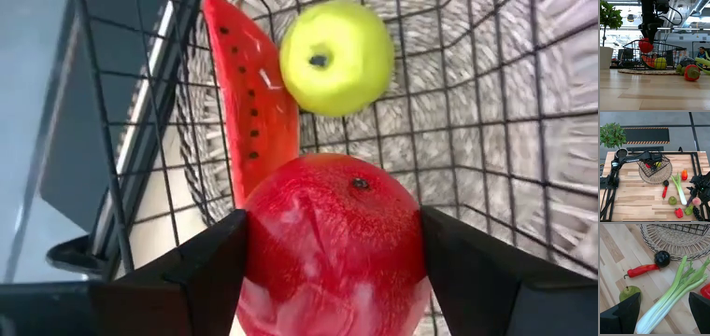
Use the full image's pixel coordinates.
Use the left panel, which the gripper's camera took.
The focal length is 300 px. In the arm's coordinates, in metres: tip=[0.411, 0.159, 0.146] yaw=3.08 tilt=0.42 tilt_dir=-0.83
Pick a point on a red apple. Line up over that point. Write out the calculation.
Red apple: at (329, 245)
Going straight down, the gripper lands at: (329, 223)
Error right in the picture ≈ 0.004 m
Error up in the picture ≈ -0.002 m
Picture right, in the arm's axes = (cos(yaw), sin(yaw)) = (cos(3.08), sin(3.08)) = (-0.998, 0.062)
Picture up, in the arm's axes = (-sin(yaw), cos(yaw)) = (-0.062, -0.998)
Move = error right * picture right + error up * picture up = 0.004 * (-0.998, 0.062) + (-0.002) * (-0.062, -0.998) = (-0.004, 0.002) m
Goal = tip + move = (0.411, 0.159) + (-0.004, 0.002) = (0.407, 0.161) m
Length of the move = sqrt((-0.004)^2 + 0.002^2) = 0.004 m
Lined up to begin with (within 0.02 m)? 0.004 < 0.02, so yes
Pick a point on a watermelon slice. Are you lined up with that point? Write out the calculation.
Watermelon slice: at (250, 102)
Going straight down, the gripper lands at: (329, 223)
Error right in the picture ≈ -0.075 m
Error up in the picture ≈ 0.060 m
Picture right, in the arm's axes = (cos(yaw), sin(yaw)) = (cos(3.08), sin(3.08)) = (-0.998, 0.062)
Picture up, in the arm's axes = (-sin(yaw), cos(yaw)) = (-0.062, -0.998)
Move = error right * picture right + error up * picture up = -0.075 * (-0.998, 0.062) + 0.060 * (-0.062, -0.998) = (0.071, -0.065) m
Goal = tip + move = (0.411, 0.159) + (0.071, -0.065) = (0.482, 0.094) m
Length of the move = sqrt(0.071^2 + (-0.065)^2) = 0.096 m
Lined up (within 0.02 m)? 0.096 >= 0.02, so no
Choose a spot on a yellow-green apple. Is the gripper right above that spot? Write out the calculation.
Yellow-green apple: at (337, 57)
Going straight down, the gripper lands at: (329, 223)
Error right in the picture ≈ -0.012 m, ignoring height (the point only appears right of the landing spot because of the viewpoint)
Error up in the picture ≈ 0.080 m
Picture right, in the arm's axes = (cos(yaw), sin(yaw)) = (cos(3.08), sin(3.08)) = (-0.998, 0.062)
Picture up, in the arm's axes = (-sin(yaw), cos(yaw)) = (-0.062, -0.998)
Move = error right * picture right + error up * picture up = -0.012 * (-0.998, 0.062) + 0.080 * (-0.062, -0.998) = (0.007, -0.081) m
Goal = tip + move = (0.411, 0.159) + (0.007, -0.081) = (0.418, 0.078) m
Length of the move = sqrt(0.007^2 + (-0.081)^2) = 0.081 m
Lined up (within 0.02 m)? 0.081 >= 0.02, so no
